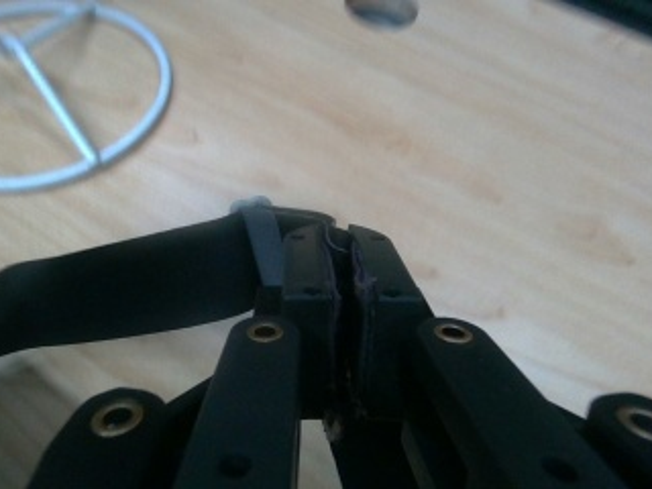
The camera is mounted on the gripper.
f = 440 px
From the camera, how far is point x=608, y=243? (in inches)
9 inches
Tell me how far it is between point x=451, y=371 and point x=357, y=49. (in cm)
25 centimeters
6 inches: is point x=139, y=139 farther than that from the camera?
yes
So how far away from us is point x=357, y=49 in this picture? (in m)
0.27 meters
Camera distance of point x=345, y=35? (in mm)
278 millimeters
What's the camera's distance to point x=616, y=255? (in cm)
23 centimeters
